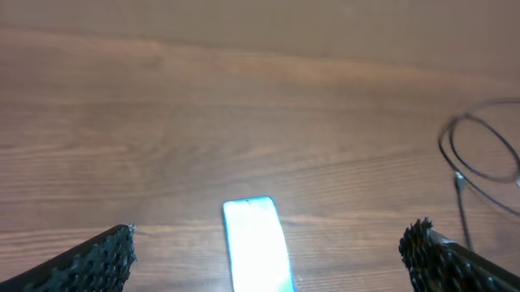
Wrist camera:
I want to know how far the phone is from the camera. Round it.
The phone appears at a camera distance of 35 cm.
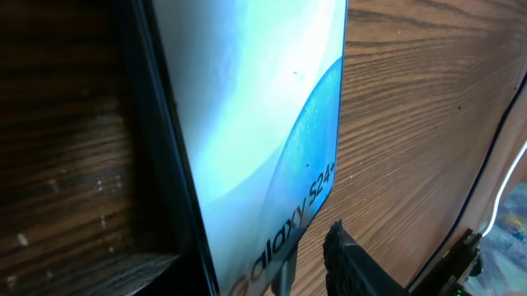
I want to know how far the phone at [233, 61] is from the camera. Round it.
The phone appears at a camera distance of 6 cm.
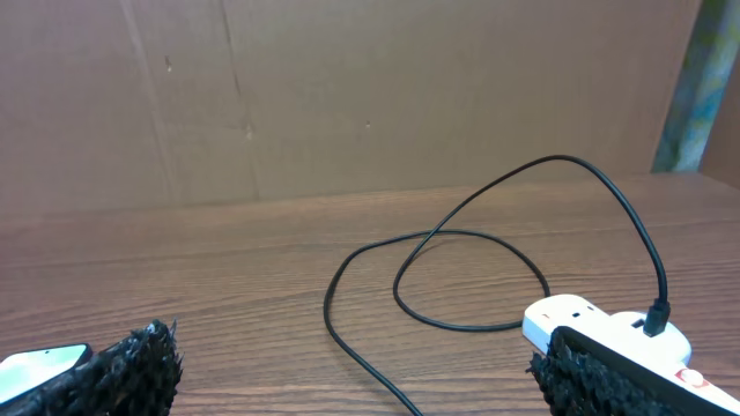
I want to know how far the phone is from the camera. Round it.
The phone appears at a camera distance of 33 cm.
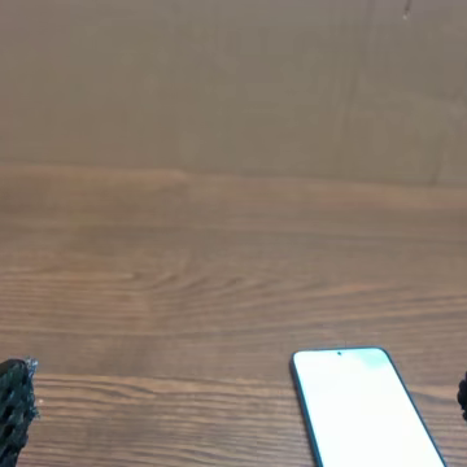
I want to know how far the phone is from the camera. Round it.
The phone appears at a camera distance of 28 cm.
